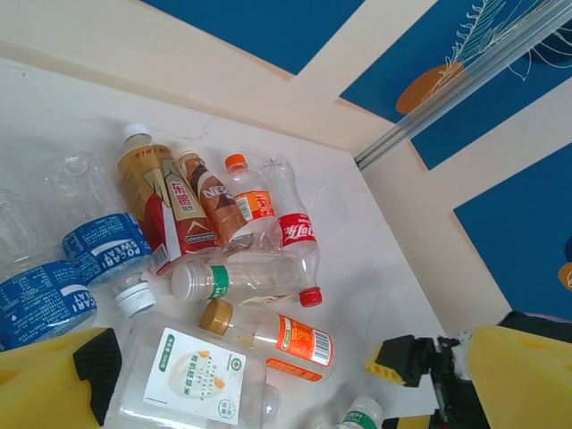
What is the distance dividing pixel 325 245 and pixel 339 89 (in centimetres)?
30.1

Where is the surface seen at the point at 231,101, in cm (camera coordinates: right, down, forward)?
(-9.4, -19.1, 59.6)

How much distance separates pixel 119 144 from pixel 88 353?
408 mm

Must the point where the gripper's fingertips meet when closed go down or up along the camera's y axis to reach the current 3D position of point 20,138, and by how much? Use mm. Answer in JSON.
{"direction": "up", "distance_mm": 113}

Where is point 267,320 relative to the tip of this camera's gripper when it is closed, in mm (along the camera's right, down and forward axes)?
(-22, 81, 288)

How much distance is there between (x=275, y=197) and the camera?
0.528 metres

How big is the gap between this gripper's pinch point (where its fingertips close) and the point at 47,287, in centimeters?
23.3

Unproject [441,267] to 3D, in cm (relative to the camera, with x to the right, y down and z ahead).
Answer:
(36.3, 12.6, 82.2)

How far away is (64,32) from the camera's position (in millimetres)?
402

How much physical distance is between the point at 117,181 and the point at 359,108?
532 millimetres

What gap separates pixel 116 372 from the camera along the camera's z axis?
94 mm

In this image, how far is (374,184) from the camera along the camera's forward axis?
3.119 ft

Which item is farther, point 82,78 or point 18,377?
point 82,78

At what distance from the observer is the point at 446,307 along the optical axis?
809mm

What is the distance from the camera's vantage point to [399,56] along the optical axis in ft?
2.139

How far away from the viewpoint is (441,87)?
80.1 cm

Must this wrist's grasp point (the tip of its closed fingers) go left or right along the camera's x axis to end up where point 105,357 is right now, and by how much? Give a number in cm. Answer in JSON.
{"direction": "left", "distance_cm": 4.8}

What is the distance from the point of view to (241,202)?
46.8 centimetres

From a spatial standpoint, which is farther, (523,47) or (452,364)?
(523,47)

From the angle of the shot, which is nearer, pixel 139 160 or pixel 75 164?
pixel 75 164

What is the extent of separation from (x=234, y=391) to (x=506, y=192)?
697mm

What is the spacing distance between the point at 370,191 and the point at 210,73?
21.90 inches

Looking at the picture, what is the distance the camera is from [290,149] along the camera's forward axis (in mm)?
717

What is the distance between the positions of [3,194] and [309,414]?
1.282ft

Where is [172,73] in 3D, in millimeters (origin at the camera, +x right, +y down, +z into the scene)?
(-164, -203, 505)

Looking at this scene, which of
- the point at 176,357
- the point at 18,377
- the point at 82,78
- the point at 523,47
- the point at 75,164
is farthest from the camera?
the point at 523,47

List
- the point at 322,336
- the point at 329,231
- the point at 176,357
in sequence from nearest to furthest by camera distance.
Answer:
the point at 176,357 < the point at 322,336 < the point at 329,231
